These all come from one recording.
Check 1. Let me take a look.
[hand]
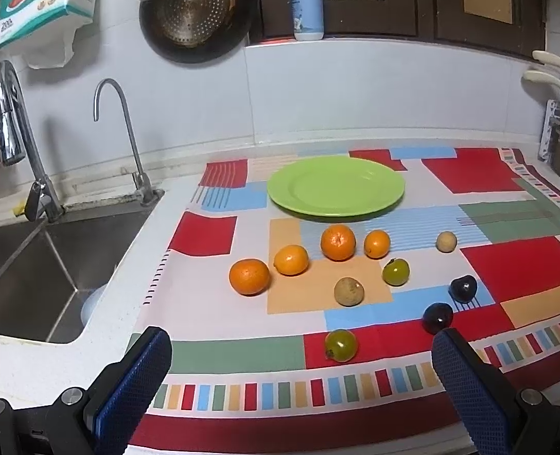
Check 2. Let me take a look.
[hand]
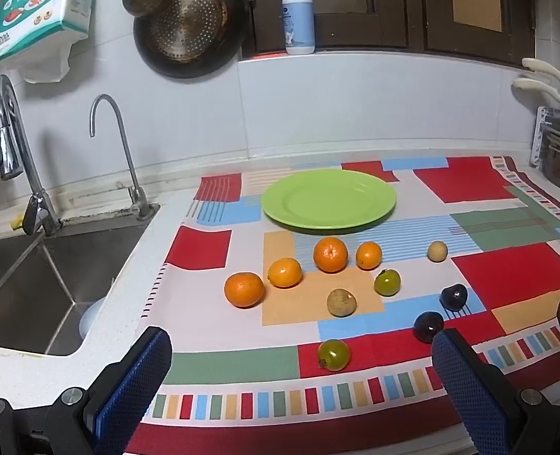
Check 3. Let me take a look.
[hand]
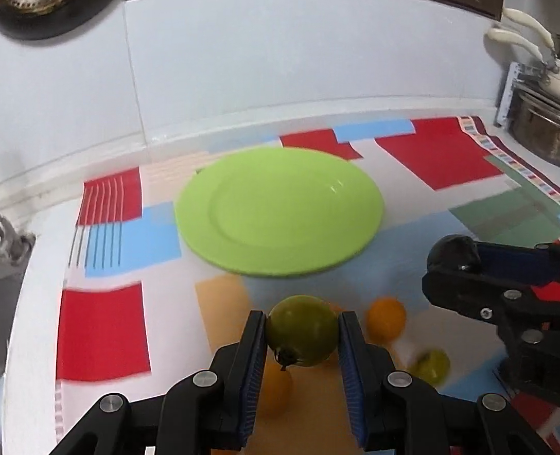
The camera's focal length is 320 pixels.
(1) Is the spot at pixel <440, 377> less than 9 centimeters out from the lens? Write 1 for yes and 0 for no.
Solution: 0
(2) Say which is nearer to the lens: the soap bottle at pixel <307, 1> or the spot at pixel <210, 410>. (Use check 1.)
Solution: The spot at pixel <210, 410>
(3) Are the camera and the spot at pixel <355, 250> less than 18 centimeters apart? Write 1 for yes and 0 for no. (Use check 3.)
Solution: 0
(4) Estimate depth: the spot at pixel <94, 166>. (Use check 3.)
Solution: 37.9 centimeters
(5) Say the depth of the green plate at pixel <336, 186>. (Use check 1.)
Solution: 51.2 centimeters
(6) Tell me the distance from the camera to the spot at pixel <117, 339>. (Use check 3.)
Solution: 22.2 centimeters
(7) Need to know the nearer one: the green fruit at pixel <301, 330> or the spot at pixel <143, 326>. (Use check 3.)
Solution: The green fruit at pixel <301, 330>
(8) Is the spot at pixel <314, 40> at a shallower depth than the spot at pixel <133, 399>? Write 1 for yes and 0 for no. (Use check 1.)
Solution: 0
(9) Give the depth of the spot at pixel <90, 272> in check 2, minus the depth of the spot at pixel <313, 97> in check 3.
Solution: 17.8 centimeters
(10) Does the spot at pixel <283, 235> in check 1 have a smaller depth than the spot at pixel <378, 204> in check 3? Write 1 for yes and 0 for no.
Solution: 0
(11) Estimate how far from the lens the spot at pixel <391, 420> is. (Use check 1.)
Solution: 19.1 centimeters
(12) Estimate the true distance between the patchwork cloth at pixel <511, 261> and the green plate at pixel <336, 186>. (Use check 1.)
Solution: 29.7 centimeters
